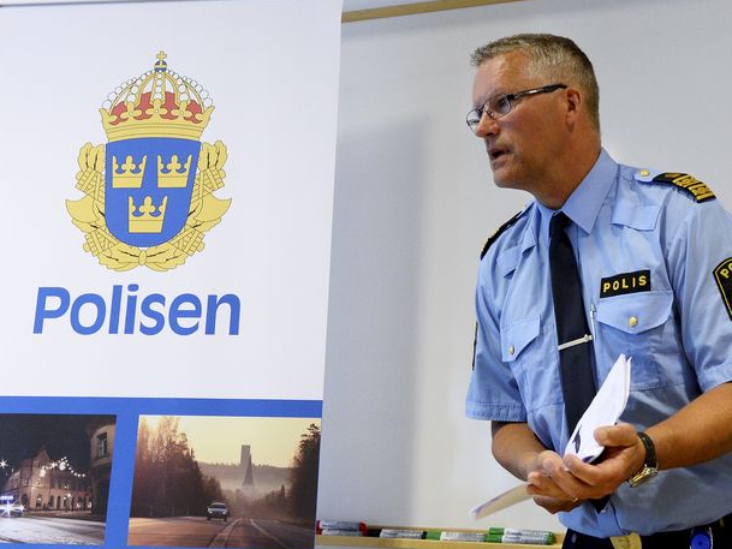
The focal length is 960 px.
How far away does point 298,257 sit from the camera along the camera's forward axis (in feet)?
8.06

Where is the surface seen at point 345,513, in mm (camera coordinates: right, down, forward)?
(-57, 667, 2690)

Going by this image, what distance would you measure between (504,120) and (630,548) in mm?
805

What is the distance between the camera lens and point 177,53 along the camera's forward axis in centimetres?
269

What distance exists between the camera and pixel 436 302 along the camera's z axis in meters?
2.74

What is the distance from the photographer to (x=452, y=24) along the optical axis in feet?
9.55

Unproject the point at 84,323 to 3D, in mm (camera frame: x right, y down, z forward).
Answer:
(-731, 128, 2520)

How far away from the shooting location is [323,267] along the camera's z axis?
2437mm

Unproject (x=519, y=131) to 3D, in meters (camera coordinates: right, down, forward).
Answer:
(0.29, -0.27, 1.81)

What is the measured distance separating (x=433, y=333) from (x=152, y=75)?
3.51 ft

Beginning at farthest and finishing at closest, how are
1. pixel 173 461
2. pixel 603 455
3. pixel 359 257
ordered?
pixel 359 257 → pixel 173 461 → pixel 603 455

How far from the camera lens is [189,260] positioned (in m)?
2.51

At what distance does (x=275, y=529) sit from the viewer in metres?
2.30

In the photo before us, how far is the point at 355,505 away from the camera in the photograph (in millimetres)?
2686

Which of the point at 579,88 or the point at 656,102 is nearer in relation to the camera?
the point at 579,88

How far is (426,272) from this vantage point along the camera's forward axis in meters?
2.77

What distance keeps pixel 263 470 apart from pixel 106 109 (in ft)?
3.59

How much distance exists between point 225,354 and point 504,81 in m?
1.03

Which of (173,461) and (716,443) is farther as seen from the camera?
(173,461)

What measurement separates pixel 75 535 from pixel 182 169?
0.96m

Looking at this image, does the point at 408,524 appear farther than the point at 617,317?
Yes

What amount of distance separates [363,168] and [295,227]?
50 centimetres

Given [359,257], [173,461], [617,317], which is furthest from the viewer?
[359,257]
